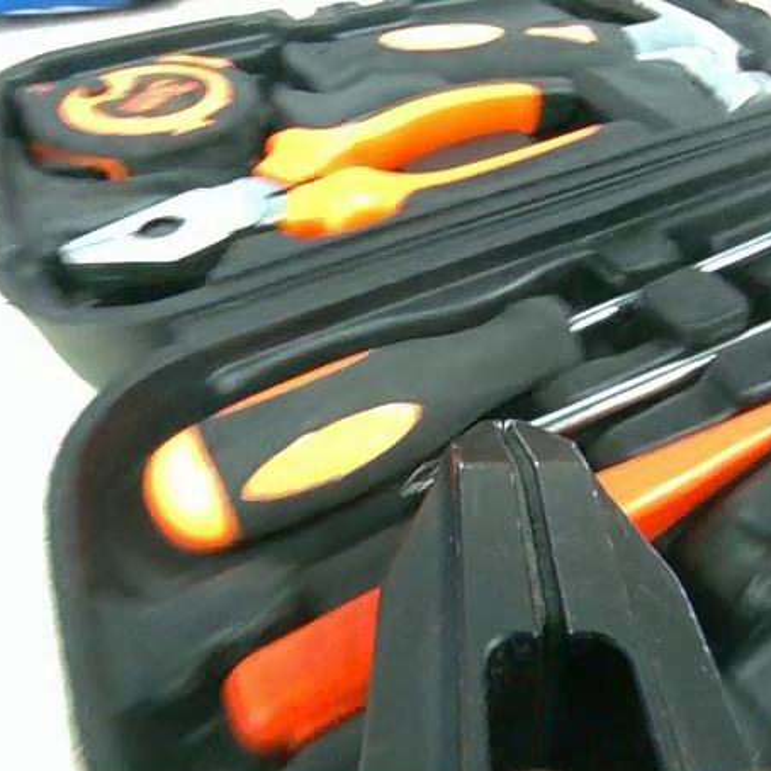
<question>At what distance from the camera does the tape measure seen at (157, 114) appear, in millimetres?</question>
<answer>171</answer>
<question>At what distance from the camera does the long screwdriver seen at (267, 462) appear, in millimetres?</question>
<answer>116</answer>
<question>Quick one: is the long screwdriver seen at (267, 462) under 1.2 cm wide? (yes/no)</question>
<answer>no</answer>
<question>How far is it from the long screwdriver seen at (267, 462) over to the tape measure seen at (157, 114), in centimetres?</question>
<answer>11.1</answer>
